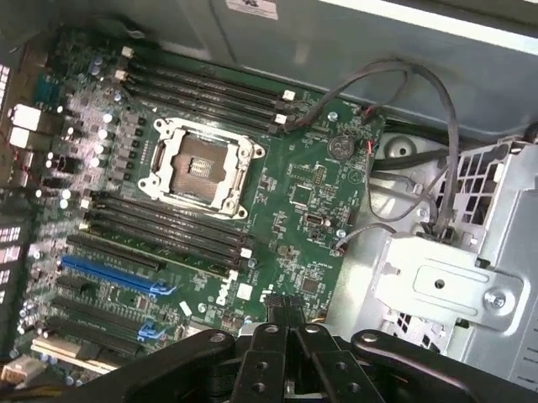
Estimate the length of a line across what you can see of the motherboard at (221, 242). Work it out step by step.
Real size: about 28.3 cm
Edge pixels: (36, 191), (338, 275)
Size in the image = sqrt((338 - 36)^2 + (275 - 191)^2) = 313 px
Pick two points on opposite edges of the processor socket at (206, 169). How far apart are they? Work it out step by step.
Real size: about 8.5 cm
Edge pixels: (153, 155), (244, 180)
Size in the image = sqrt((244 - 153)^2 + (180 - 155)^2) = 94 px
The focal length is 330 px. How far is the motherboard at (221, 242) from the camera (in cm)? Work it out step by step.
Distance = focal length * real size / size in the image = 330 * 28.3 / 313 = 29.8 cm
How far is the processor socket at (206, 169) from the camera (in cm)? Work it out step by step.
Distance = focal length * real size / size in the image = 330 * 8.5 / 94 = 29.8 cm
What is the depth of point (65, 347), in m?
0.30
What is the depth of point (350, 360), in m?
0.09
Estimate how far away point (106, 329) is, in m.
0.31
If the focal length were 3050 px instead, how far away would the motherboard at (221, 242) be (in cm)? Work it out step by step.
Distance = focal length * real size / size in the image = 3050 * 28.3 / 313 = 275.8 cm
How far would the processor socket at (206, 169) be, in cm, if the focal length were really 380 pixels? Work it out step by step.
Distance = focal length * real size / size in the image = 380 * 8.5 / 94 = 34.4 cm
